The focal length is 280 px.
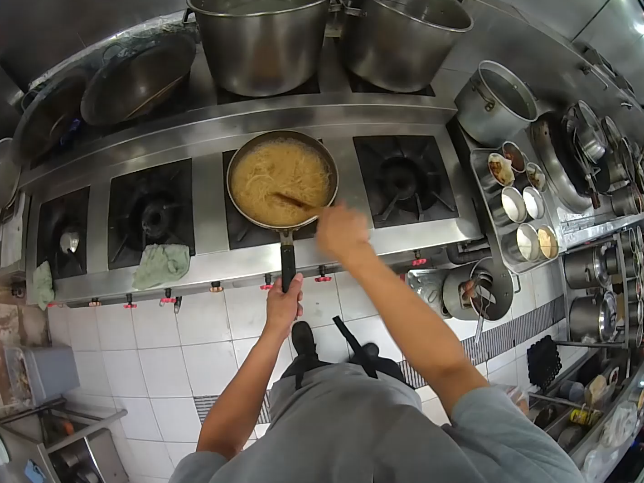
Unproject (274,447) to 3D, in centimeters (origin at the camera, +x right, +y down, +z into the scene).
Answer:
(-5.5, 23.8, 25.5)

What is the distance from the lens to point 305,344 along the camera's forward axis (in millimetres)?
1339

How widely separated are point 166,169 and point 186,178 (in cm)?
8.9

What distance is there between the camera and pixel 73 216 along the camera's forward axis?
696 millimetres

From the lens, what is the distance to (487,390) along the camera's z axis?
0.844 ft

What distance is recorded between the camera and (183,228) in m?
0.71

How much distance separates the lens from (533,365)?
1.45 metres

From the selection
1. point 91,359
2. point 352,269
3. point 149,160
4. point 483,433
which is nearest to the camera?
point 483,433

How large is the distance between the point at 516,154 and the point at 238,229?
96.4cm

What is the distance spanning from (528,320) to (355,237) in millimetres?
1950

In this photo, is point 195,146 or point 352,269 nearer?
point 352,269

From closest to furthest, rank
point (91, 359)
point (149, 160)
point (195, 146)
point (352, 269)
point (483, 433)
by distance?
point (483, 433)
point (352, 269)
point (149, 160)
point (195, 146)
point (91, 359)

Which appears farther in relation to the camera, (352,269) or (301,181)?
(301,181)

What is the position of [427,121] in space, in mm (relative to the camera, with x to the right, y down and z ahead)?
(368, -423, 861)

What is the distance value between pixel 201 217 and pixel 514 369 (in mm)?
2065

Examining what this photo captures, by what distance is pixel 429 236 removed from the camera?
2.594ft

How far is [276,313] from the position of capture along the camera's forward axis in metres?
0.52

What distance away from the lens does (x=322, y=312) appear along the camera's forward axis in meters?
1.42

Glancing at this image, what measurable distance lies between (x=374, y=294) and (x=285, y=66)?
64.2cm

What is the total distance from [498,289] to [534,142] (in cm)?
72.5

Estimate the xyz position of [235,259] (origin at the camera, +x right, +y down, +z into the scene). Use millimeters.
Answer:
(-232, 46, 721)

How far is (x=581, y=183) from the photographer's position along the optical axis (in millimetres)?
870

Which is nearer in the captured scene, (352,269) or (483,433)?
(483,433)
